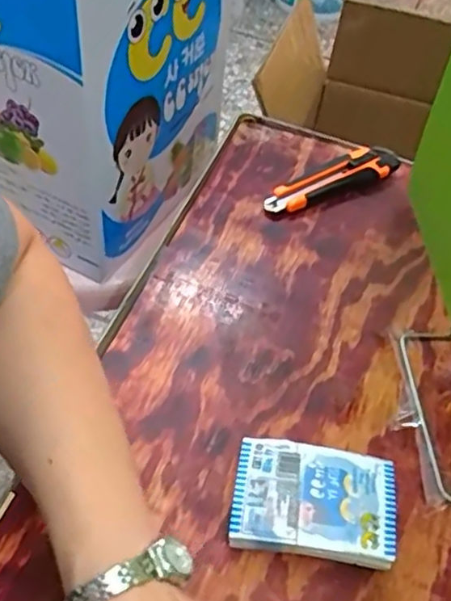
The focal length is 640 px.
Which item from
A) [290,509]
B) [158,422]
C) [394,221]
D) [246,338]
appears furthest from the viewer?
[394,221]

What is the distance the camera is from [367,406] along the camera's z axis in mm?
499

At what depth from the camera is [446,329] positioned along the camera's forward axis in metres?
0.548

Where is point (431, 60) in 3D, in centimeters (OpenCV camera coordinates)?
(27.4, -31.9, 86.2)

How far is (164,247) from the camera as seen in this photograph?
591mm

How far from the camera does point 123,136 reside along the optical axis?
2.270 feet

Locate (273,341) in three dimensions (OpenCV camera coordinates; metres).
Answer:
(0.040, 0.034, 0.531)

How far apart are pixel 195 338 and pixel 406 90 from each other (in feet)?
1.916

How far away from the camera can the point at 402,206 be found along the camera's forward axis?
658mm

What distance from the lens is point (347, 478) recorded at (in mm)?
424

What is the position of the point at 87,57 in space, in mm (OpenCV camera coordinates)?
(-125, -220, 592)

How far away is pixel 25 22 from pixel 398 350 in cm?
44.0

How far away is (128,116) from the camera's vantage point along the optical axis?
2.248 feet

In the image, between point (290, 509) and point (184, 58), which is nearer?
point (290, 509)

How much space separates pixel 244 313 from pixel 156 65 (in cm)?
31.0

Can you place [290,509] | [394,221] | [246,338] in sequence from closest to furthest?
[290,509] → [246,338] → [394,221]

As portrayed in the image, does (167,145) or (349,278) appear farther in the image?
(167,145)

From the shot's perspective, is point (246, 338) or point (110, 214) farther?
point (110, 214)

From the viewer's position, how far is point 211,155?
3.097 ft

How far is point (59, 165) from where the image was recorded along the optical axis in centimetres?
69.9

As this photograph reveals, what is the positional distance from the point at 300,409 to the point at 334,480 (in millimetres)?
77

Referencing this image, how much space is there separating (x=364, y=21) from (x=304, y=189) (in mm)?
408

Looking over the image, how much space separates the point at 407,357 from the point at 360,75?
1.863ft
